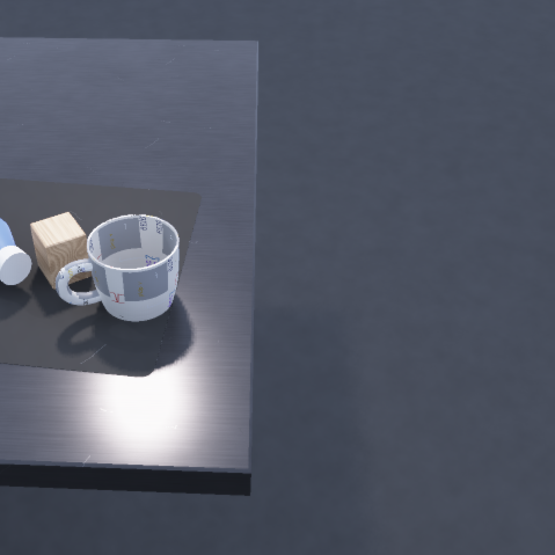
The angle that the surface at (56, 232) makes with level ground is 0 degrees.
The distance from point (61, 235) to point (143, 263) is 2.9 inches.
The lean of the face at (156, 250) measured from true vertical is 7 degrees.
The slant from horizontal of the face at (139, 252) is 82 degrees.
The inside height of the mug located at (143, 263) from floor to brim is 2.1 inches.
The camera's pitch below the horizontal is 40 degrees.
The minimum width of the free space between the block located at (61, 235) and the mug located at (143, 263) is 0.6 inches.
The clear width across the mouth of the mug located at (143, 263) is 2.7 inches.
